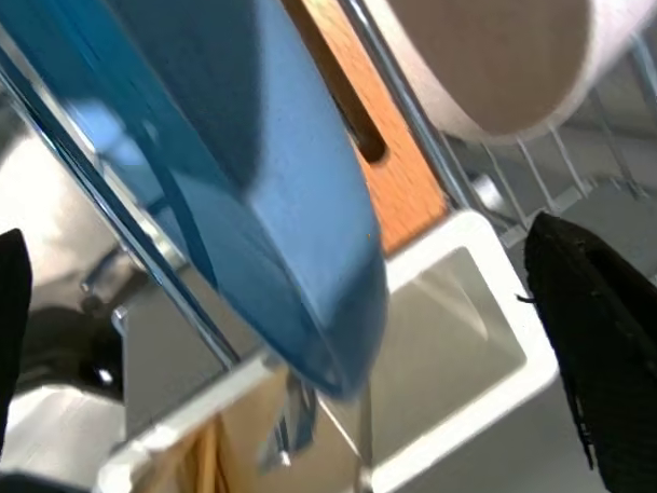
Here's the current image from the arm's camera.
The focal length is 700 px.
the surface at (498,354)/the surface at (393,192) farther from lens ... the surface at (498,354)
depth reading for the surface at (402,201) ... 23.9cm
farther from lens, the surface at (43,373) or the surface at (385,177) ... the surface at (43,373)
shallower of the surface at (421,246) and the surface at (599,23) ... the surface at (599,23)
